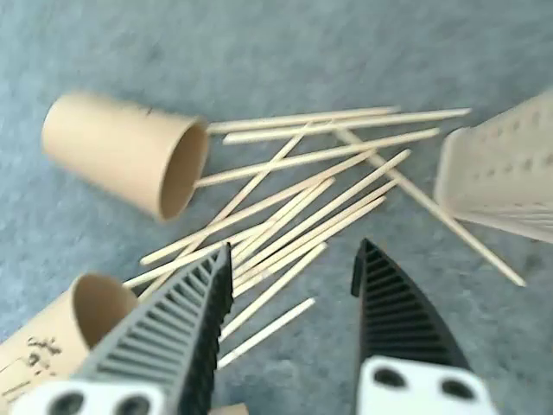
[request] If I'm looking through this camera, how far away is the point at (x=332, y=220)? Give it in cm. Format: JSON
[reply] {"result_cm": 28.9}
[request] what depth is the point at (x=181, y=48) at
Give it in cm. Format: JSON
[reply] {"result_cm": 29.9}
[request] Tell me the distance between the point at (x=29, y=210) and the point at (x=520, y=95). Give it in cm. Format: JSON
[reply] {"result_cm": 37.8}
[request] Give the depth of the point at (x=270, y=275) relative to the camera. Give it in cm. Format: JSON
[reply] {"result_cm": 28.5}
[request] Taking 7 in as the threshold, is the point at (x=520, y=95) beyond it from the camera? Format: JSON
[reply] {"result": true}
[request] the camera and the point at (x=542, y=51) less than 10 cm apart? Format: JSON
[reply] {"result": false}
